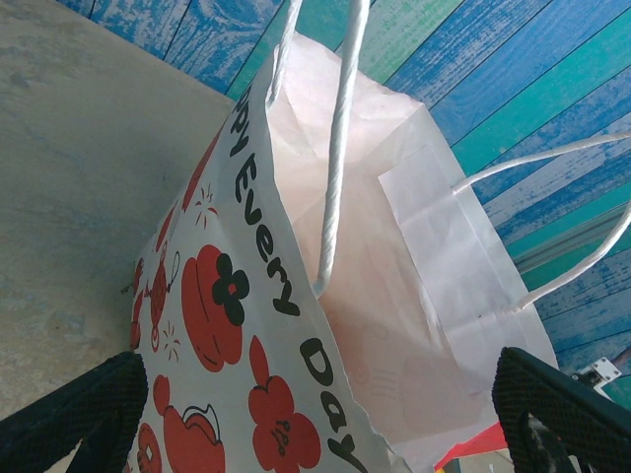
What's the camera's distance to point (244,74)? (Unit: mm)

About 561mm.

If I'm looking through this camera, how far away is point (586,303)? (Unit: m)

It's about 0.86m away.

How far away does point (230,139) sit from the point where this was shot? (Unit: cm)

17cm from the camera.

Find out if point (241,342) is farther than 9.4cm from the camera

Yes.

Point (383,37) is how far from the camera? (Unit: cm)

Maybe 53cm.

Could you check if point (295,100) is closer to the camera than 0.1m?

No.

